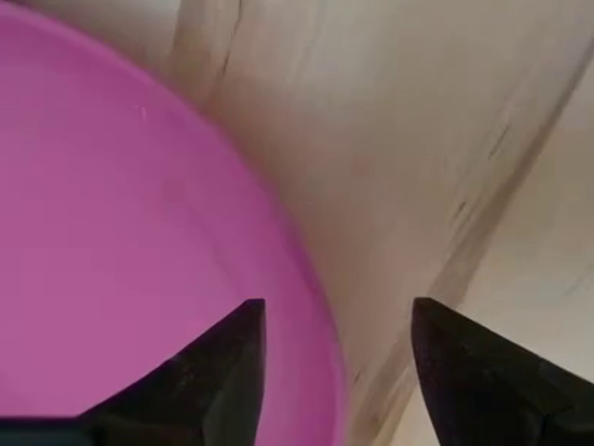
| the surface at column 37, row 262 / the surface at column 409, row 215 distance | 111 mm. |
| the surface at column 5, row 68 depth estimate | 118 mm. |
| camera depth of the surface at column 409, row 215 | 122 mm. |
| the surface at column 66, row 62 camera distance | 114 mm. |
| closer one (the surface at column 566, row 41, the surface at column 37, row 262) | The surface at column 566, row 41. |
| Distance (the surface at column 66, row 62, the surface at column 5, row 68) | 17 mm. |
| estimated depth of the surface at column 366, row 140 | 117 mm. |
